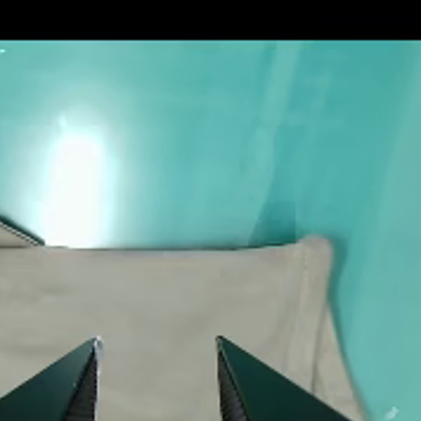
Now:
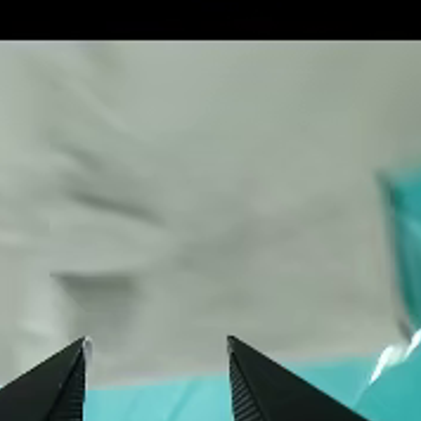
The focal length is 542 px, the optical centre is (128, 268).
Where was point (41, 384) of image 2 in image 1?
on the gripper
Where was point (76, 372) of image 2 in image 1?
on the gripper
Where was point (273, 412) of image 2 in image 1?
on the gripper
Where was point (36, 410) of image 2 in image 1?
on the gripper
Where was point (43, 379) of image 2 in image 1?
on the gripper
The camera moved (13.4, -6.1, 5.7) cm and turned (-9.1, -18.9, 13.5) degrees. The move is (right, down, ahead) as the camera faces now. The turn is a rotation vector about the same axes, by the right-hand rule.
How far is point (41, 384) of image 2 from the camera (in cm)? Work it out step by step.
Match in image 1: it moves with the camera, so can't triangulate
Estimated depth ≈ 13.1 cm
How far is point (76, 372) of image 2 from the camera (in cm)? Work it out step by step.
Match in image 1: it moves with the camera, so can't triangulate
Estimated depth ≈ 14.9 cm
